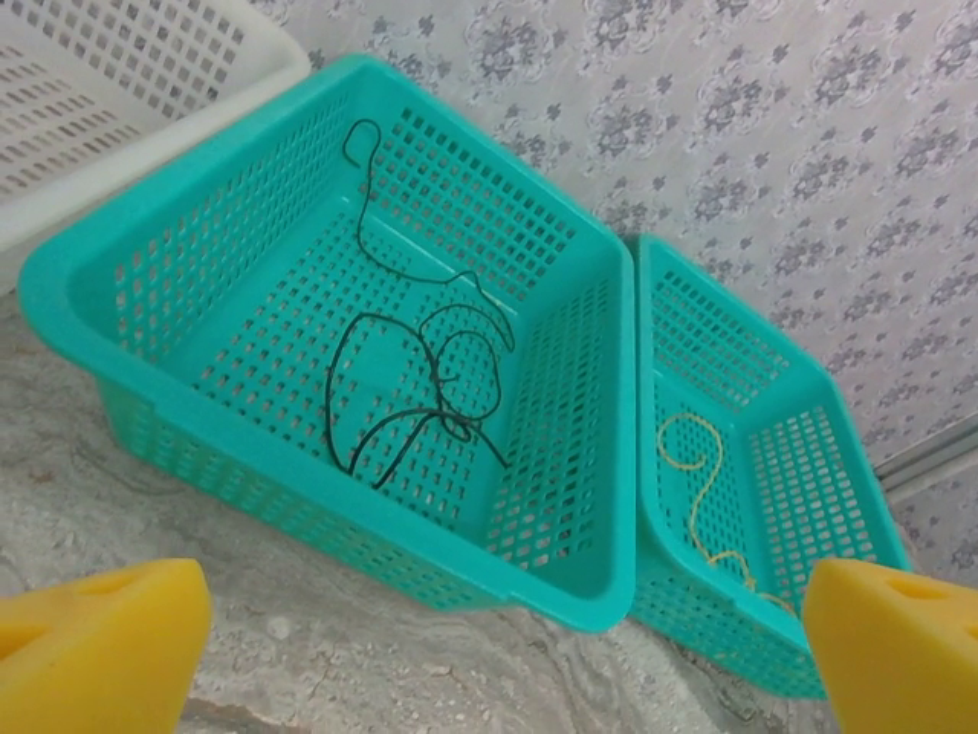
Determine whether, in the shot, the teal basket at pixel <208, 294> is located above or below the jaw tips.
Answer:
The teal basket at pixel <208, 294> appears above the jaw tips in the shot.
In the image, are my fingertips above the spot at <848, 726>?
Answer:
Yes.
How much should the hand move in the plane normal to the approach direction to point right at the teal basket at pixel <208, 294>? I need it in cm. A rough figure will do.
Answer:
Move 16 centimetres left and 3 centimetres down.
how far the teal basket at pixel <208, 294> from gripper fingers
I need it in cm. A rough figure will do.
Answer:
My estimate: 29 centimetres.
